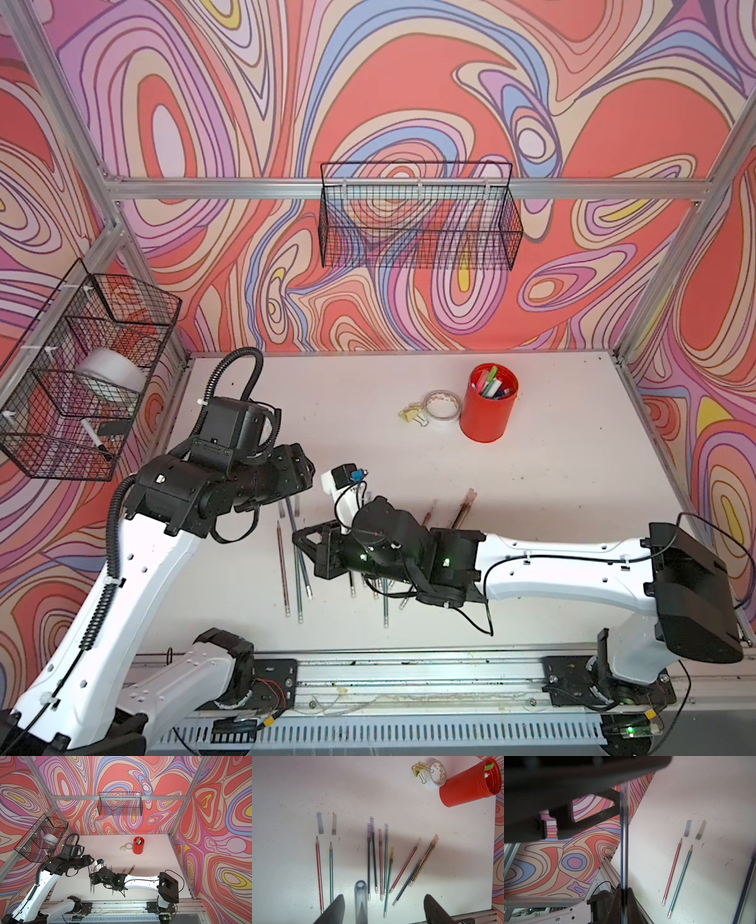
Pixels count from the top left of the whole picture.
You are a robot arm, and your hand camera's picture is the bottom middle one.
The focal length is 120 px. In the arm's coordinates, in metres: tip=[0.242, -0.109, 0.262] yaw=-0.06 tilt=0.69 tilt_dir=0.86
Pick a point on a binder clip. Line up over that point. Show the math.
Binder clip: pixel (419, 769)
Going straight down, the gripper lands at: (342, 859)
Error right in the picture ≈ 0.245 m
Error up in the picture ≈ 0.280 m
Picture right, in the arm's axes = (cos(yaw), sin(yaw)) = (cos(-0.06), sin(-0.06)) = (0.998, -0.060)
Picture up, in the arm's axes = (-sin(yaw), cos(yaw)) = (0.060, 0.998)
Move = error right * picture right + error up * picture up = 0.245 * (0.998, -0.060) + 0.280 * (0.060, 0.998) = (0.261, 0.265) m
New position = tip + move = (0.242, -0.109) + (0.261, 0.265) = (0.503, 0.156) m
Length of the move = sqrt(0.261^2 + 0.265^2) = 0.372 m
Lined up already (within 0.02 m)? 0.372 >= 0.02, so no
